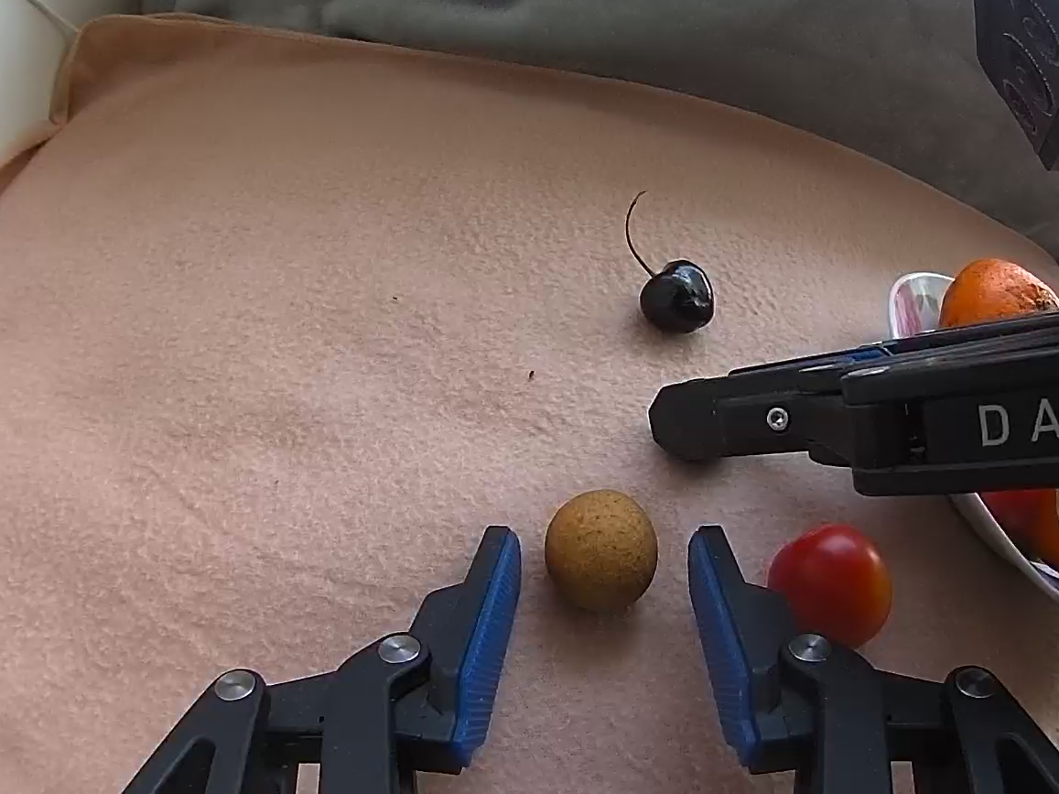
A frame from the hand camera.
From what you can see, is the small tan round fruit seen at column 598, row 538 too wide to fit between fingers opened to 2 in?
no
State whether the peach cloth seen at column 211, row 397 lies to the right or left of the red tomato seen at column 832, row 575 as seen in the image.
left
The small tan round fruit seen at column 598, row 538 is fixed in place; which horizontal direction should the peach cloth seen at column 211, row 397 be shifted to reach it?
right
